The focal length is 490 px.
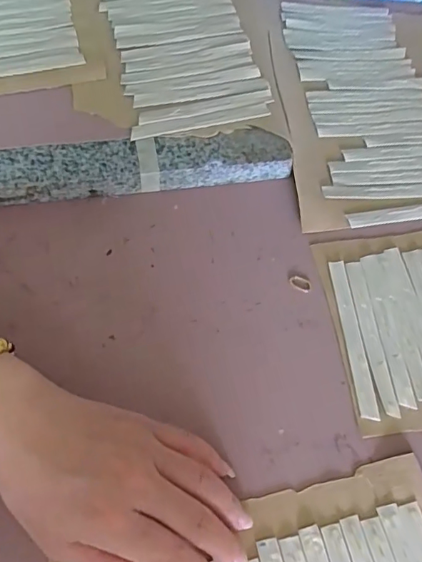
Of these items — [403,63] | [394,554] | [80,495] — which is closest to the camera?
[80,495]

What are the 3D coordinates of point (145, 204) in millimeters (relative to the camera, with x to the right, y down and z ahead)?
(-53, -62, 390)

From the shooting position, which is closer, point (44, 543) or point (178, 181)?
point (44, 543)

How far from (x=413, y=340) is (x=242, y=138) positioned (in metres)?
0.20

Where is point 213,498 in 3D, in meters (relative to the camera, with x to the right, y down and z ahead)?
(0.002, 0.122, 0.275)

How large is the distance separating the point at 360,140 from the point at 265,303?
0.606ft

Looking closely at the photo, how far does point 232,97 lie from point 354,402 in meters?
0.26

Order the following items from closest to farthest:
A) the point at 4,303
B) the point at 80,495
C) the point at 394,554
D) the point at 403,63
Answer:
the point at 80,495, the point at 394,554, the point at 4,303, the point at 403,63

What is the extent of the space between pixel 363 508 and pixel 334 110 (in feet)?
1.08

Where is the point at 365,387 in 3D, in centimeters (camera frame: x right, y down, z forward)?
(10.6, 7.3, 34.1)

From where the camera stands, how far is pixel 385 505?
0.31 meters

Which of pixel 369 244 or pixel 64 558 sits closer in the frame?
pixel 64 558

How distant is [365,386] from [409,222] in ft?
0.49

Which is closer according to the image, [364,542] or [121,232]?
[364,542]

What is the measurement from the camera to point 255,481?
31.1cm

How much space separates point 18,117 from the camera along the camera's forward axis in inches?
15.83

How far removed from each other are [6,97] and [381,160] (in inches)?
12.60

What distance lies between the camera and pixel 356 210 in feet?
1.33

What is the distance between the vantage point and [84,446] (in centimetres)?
26.0

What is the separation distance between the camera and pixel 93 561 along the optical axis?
0.26 m

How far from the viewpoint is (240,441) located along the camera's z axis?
32.1 centimetres

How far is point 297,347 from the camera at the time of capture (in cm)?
35.2

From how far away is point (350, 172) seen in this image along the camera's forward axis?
42.0cm
